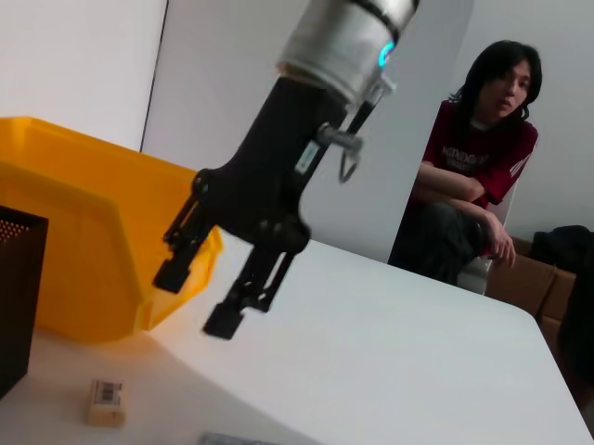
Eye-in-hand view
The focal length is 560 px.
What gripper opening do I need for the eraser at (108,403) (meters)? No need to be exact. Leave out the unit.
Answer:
0.02
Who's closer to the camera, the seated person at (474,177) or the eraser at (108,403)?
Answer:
eraser
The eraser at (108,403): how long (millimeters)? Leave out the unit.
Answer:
30
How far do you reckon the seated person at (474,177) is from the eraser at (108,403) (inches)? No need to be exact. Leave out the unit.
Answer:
63
